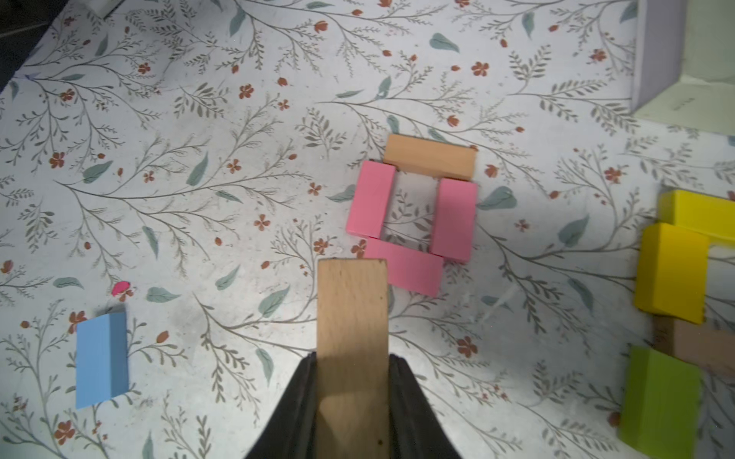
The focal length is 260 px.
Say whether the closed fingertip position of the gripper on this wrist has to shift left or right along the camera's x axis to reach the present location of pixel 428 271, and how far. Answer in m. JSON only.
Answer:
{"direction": "right", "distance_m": 0.055}

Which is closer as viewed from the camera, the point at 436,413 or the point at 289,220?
the point at 436,413

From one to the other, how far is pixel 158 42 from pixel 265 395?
37.1 cm

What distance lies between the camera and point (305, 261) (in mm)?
221

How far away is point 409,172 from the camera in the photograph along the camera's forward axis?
0.231 meters

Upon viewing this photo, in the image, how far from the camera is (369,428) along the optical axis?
0.077 m

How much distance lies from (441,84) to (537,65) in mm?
92

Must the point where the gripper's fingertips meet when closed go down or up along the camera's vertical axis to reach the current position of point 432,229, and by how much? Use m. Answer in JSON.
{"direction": "up", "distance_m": 0.048}

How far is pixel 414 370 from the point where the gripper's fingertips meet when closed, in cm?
11.9

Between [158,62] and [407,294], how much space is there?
35.5 cm

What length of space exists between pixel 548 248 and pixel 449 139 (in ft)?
0.387

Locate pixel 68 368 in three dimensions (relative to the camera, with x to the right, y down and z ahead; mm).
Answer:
(-243, 113, 216)

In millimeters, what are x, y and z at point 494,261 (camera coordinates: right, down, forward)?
(111, 27, 207)

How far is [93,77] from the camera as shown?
29.3cm

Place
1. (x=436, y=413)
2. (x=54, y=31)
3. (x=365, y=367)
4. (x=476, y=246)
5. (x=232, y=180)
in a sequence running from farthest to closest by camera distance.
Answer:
1. (x=54, y=31)
2. (x=232, y=180)
3. (x=476, y=246)
4. (x=436, y=413)
5. (x=365, y=367)

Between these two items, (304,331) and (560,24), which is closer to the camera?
(304,331)

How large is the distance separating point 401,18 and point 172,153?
27.2 centimetres

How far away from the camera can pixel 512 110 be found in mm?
237

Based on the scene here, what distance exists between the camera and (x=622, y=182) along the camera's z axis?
0.697 ft

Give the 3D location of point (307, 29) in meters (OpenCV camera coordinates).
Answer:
(-0.053, -0.201, 0.281)

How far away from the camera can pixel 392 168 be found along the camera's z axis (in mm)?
218

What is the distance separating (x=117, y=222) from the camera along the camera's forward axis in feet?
0.804

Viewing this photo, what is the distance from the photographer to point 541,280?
7.89 inches

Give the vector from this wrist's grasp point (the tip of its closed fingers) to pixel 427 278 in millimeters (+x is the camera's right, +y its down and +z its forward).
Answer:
(53, -13, 99)

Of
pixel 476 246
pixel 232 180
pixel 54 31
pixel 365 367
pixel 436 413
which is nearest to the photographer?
pixel 365 367

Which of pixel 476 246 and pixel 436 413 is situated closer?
pixel 436 413

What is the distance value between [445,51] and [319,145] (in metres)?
0.156
